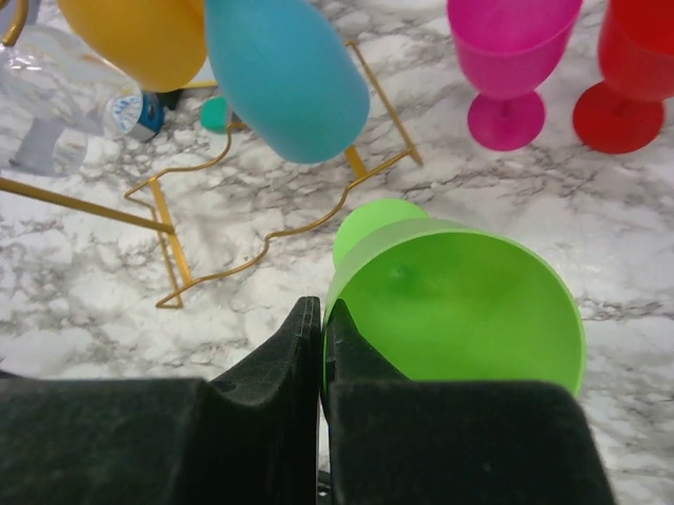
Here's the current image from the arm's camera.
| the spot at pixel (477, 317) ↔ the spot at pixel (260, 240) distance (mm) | 360 |
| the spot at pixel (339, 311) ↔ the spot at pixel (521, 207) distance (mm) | 332 |
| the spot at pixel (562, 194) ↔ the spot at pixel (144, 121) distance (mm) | 517 |
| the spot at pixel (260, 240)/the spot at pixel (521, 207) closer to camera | spot at pixel (521, 207) |
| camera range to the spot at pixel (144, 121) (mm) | 552 |
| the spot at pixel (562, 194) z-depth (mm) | 389 |
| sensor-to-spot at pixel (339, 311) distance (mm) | 126 |
